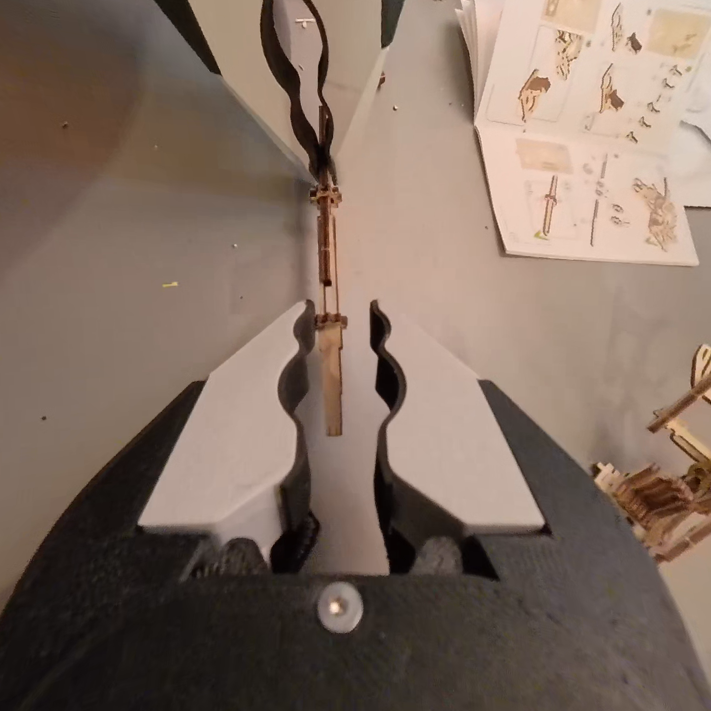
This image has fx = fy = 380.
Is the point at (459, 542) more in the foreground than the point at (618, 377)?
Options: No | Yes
Yes
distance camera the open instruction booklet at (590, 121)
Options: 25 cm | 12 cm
25 cm
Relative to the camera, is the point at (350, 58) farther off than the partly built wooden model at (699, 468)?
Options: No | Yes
No
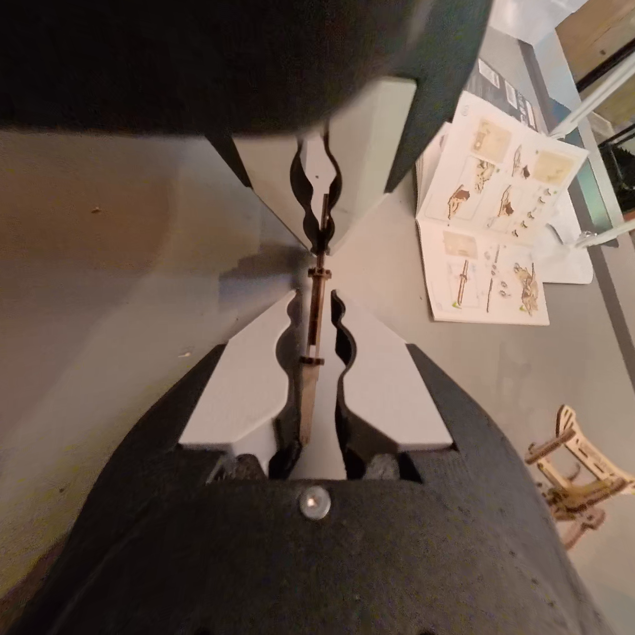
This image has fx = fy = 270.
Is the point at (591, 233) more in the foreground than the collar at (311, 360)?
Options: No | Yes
No
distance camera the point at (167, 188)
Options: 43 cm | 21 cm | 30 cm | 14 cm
14 cm
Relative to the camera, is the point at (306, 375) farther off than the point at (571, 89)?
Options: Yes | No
No
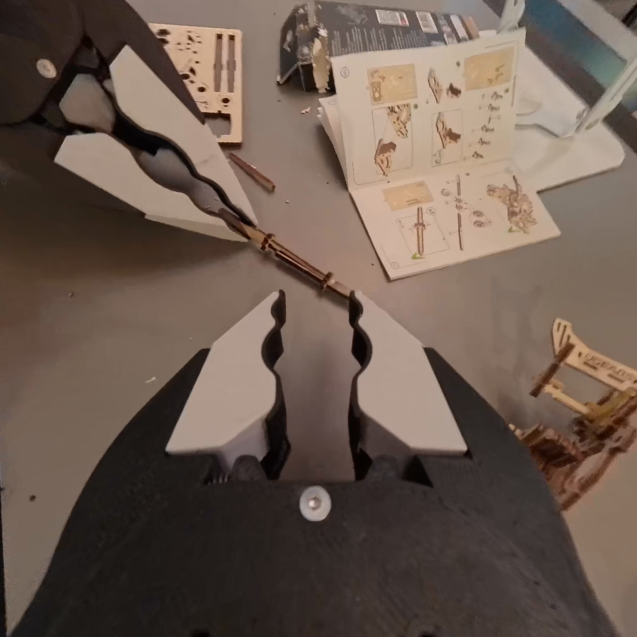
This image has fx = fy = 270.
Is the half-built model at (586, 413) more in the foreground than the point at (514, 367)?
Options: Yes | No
Yes
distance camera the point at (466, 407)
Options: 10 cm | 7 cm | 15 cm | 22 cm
7 cm
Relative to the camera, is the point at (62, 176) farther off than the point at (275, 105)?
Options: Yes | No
No
